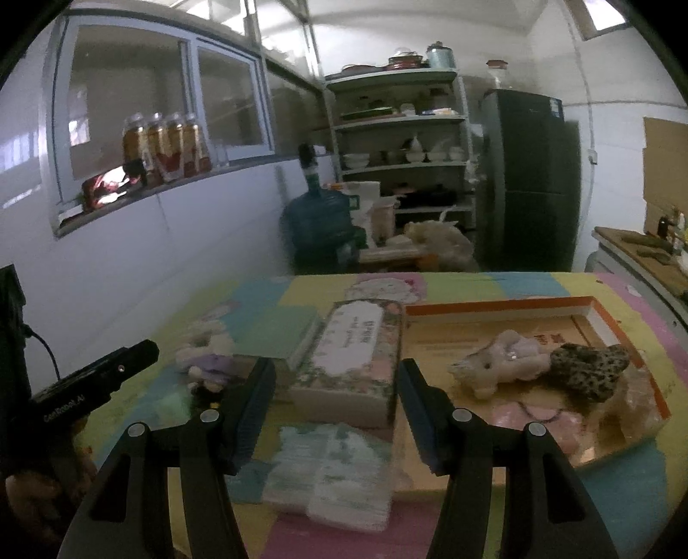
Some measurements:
Locate the orange-rimmed tray with one point.

(495, 308)

please estimate depth for the floral box
Measure in metres. Digits only.

0.231

Pixel (155, 357) is how far from the camera? Measure in metres. Digits only.

0.157

